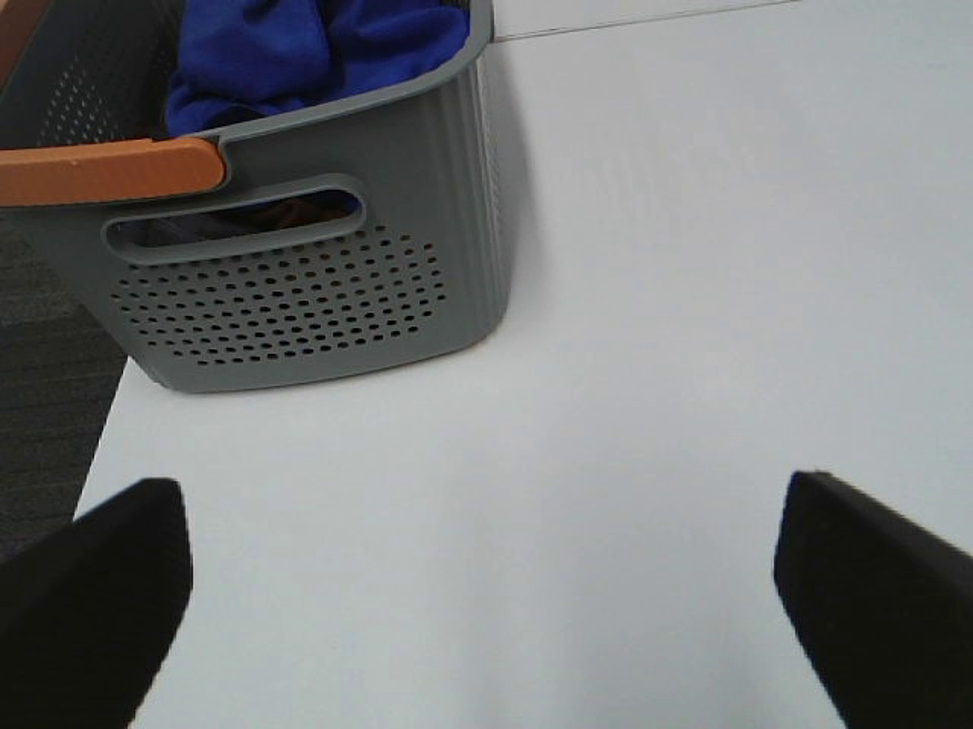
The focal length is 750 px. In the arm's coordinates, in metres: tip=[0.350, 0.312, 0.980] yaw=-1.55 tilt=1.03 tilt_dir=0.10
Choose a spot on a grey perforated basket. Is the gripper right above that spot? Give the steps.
Grey perforated basket: at (321, 290)
Spot straight below the gripper: below the image
Offset right in the image ≈ -0.104 m
Offset up in the image ≈ 0.209 m
Image right, in the arm's axes = (cos(yaw), sin(yaw)) = (cos(-1.55), sin(-1.55)) = (0.021, -1.000)
Image up, in the arm's axes = (-sin(yaw), cos(yaw)) = (1.000, 0.021)
Move = offset right · image right + offset up · image up = -0.104 · (0.021, -1.000) + 0.209 · (1.000, 0.021) = (0.207, 0.108) m
Target = tip + move = (0.350, 0.312) + (0.207, 0.108) = (0.557, 0.420) m
Distance to move = √(0.207² + 0.108²) = 0.233 m
Lined up (within 0.02 m)? 0.233 ≥ 0.02, so no
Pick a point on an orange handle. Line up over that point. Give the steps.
Orange handle: at (107, 169)
Spot straight below the gripper: below the image
Offset right in the image ≈ -0.163 m
Offset up in the image ≈ 0.195 m
Image right, in the arm's axes = (cos(yaw), sin(yaw)) = (cos(-1.55), sin(-1.55)) = (0.021, -1.000)
Image up, in the arm's axes = (-sin(yaw), cos(yaw)) = (1.000, 0.021)
Move = offset right · image right + offset up · image up = -0.163 · (0.021, -1.000) + 0.195 · (1.000, 0.021) = (0.192, 0.167) m
Target = tip + move = (0.350, 0.312) + (0.192, 0.167) = (0.542, 0.479) m
Distance to move = √(0.192² + 0.167²) = 0.254 m
Already lined up (within 0.02 m)? 0.254 ≥ 0.02, so no
